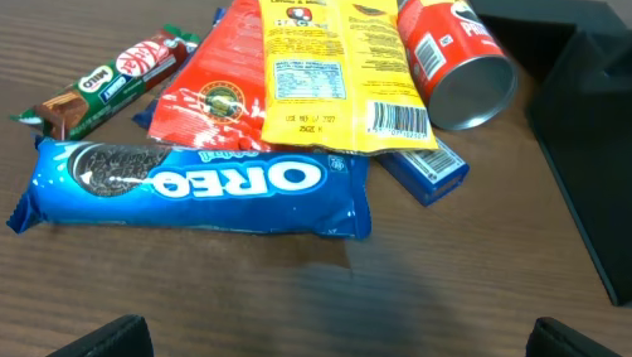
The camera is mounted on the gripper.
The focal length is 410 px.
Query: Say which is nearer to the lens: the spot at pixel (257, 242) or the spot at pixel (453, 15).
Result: The spot at pixel (257, 242)
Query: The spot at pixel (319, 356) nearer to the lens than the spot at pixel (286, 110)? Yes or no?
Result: Yes
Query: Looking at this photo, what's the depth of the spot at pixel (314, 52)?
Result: 265 mm
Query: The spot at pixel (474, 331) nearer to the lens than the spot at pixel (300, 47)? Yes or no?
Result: Yes
